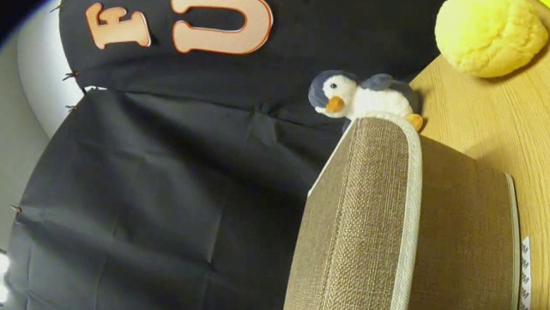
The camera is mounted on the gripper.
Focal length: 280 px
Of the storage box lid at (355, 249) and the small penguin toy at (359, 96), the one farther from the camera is the small penguin toy.
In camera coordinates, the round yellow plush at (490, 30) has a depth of 22 centimeters.
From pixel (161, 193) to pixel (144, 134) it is 29 centimeters.
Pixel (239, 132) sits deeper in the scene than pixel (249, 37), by 30 centimeters.
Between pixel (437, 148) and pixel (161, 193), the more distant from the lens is pixel (161, 193).
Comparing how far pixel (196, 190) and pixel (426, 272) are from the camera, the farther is pixel (196, 190).
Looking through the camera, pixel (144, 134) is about 103 centimeters away.
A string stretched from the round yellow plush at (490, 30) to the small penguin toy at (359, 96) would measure 28 centimeters.
